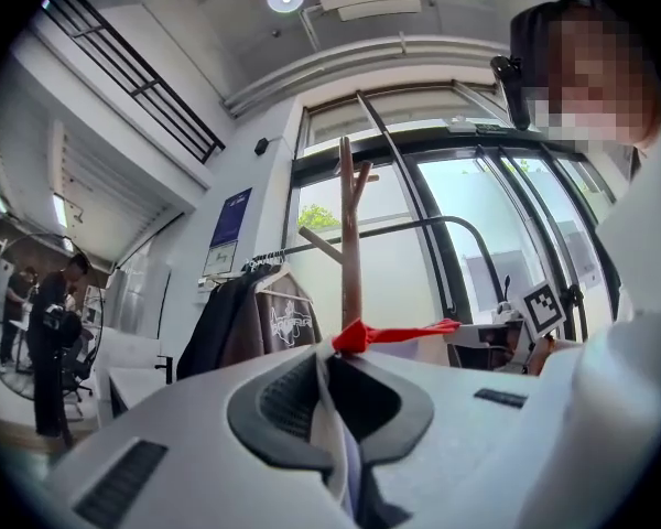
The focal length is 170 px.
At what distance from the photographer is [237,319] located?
1.311 ft

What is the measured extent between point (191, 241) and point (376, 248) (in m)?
1.520

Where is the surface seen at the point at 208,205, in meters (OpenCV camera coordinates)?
(-1.145, -0.560, 1.302)

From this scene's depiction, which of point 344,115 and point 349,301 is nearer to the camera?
point 349,301

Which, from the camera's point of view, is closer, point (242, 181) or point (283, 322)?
point (283, 322)

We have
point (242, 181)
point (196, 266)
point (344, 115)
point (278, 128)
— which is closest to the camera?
point (196, 266)

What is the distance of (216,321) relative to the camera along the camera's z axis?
1.246ft

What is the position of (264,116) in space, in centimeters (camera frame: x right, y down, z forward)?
(-96.9, -225.4, 190.8)

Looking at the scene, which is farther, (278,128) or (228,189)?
(278,128)

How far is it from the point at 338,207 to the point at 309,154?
0.709 m

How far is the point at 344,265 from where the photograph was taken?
10.82 inches

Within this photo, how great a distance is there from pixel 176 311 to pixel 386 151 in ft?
6.888

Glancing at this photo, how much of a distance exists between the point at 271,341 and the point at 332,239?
16.75 inches

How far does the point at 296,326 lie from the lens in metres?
0.671

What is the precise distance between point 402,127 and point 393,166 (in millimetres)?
690

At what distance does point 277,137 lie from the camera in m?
1.360

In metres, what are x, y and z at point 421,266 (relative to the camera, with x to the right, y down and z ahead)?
(0.519, 0.010, 0.889)

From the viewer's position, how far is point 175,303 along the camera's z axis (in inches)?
38.88

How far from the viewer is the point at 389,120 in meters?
1.502

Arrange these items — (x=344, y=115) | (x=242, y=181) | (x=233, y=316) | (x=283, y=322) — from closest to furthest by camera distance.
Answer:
(x=233, y=316) → (x=283, y=322) → (x=242, y=181) → (x=344, y=115)

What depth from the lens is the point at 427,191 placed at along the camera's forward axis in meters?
0.995

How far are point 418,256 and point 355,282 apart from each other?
81.2cm

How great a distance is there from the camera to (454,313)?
2.182 ft
